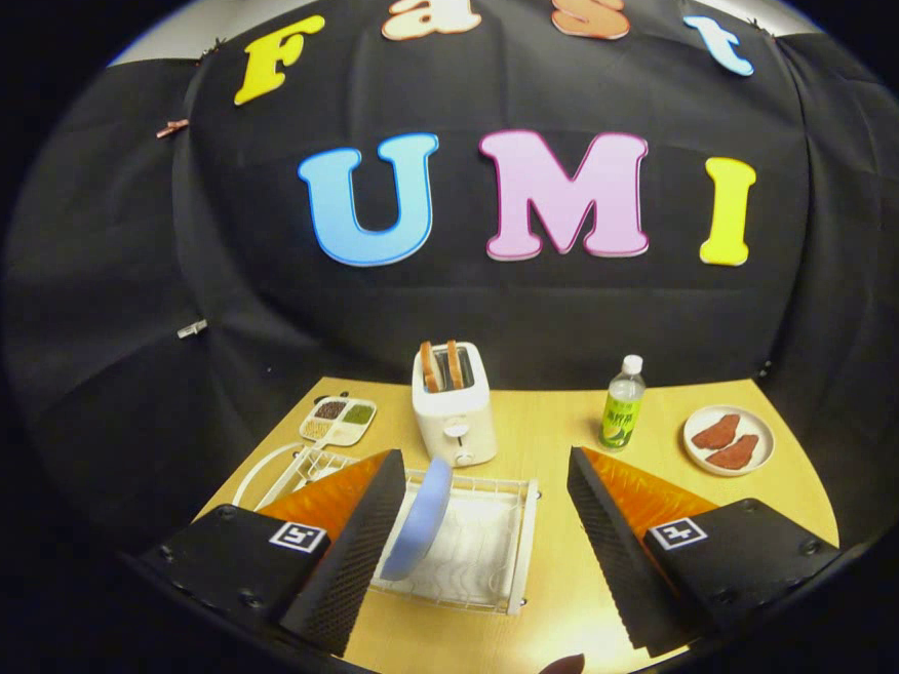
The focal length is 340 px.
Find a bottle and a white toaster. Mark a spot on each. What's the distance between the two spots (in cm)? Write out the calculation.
Bottle: at (627, 388), depth ≈ 48.4 cm
White toaster: at (454, 410), depth ≈ 46.8 cm
Gap in the image plane ≈ 26.7 cm
Depth gap = 48.4 - 46.8 = 1.6 cm
Total distance = sqrt(gap in the image plane^2 + depth gap^2) = sqrt(26.7^2 + 1.6^2) = 26.7 cm
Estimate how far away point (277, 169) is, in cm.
59.2
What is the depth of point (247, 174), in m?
0.594
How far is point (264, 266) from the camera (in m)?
0.705
